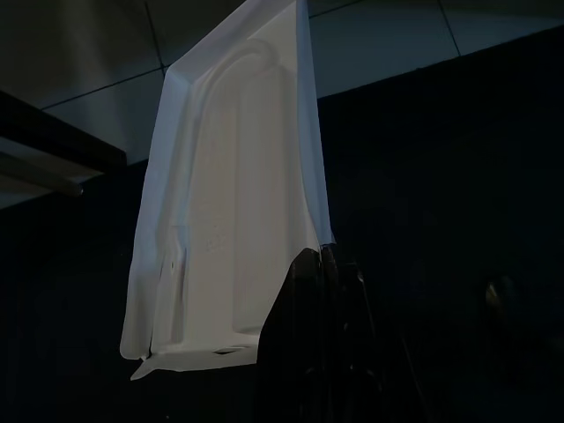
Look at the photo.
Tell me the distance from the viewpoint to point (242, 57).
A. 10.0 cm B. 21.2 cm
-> B
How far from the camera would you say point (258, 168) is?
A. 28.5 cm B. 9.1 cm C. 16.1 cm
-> C
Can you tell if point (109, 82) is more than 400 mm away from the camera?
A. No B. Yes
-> B
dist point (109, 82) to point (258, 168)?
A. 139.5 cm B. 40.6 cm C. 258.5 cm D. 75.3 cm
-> D
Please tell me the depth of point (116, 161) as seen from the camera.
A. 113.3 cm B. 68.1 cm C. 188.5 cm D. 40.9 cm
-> B
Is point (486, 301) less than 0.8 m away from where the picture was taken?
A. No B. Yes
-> B
